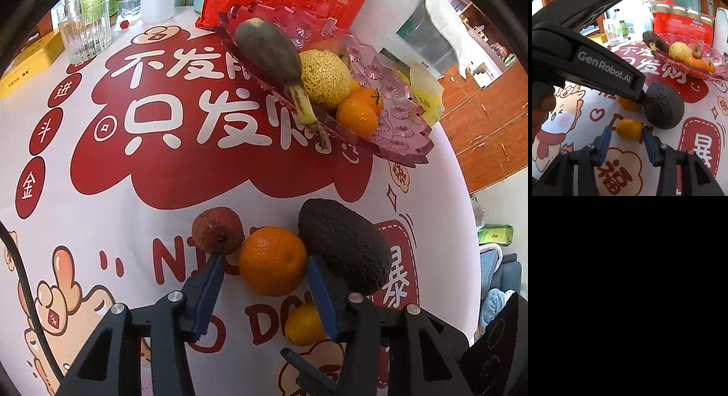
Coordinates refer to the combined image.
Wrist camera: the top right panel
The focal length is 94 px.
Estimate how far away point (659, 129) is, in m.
0.134
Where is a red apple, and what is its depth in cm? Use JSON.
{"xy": [696, 50], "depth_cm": 18.4}
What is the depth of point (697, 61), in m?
0.140
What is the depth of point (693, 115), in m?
0.136
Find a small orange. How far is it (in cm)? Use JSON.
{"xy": [628, 129], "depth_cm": 11.5}
